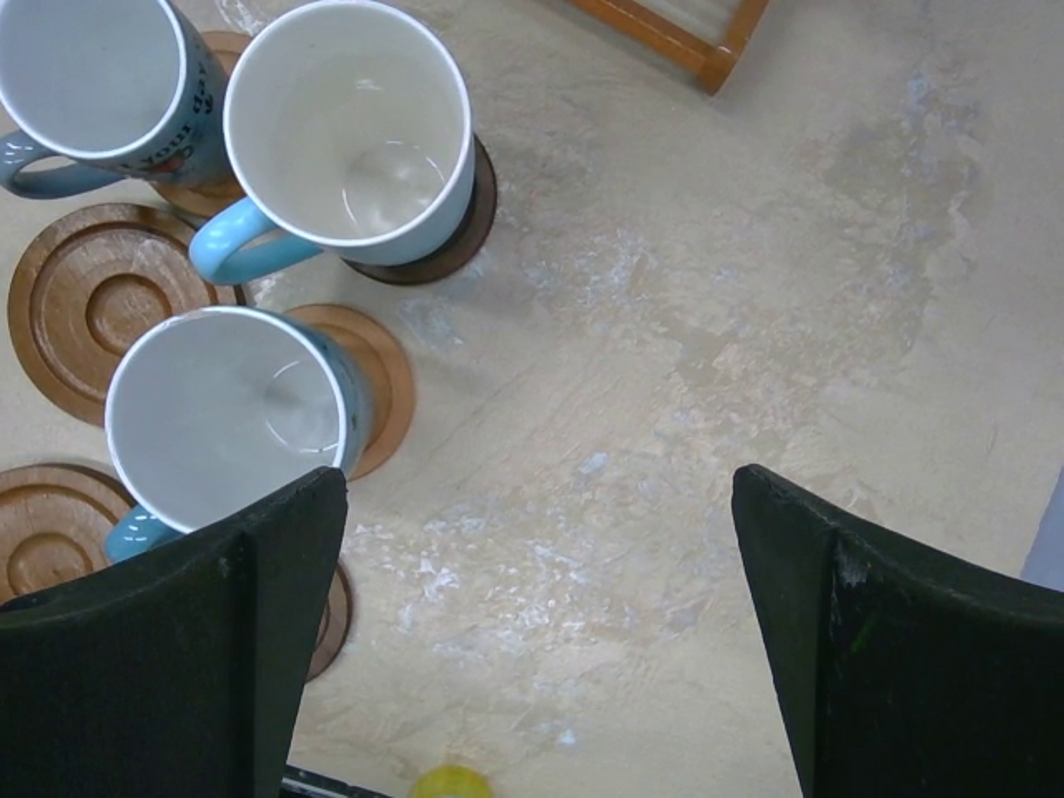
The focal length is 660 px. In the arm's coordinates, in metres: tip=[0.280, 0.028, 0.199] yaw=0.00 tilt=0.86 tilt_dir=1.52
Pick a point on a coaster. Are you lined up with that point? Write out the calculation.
Coaster: at (105, 273)
Going straight down, the gripper lands at: (523, 426)
Error right in the image: about -0.203 m
Error up in the image: about 0.077 m
Image right, in the arm's axes = (cos(yaw), sin(yaw)) = (cos(0.00), sin(0.00)) = (1.000, 0.000)
Image up, in the arm's axes = (-sin(yaw), cos(yaw)) = (0.000, 1.000)
Move = error right * image right + error up * image up = -0.203 * (1.000, 0.000) + 0.077 * (0.000, 1.000) = (-0.203, 0.077) m
Goal = tip + move = (0.280, 0.028) + (-0.203, 0.077) = (0.077, 0.105) m
Length of the move = sqrt((-0.203)^2 + 0.077^2) = 0.217 m
Lined up (within 0.02 m)? 0.217 >= 0.02, so no
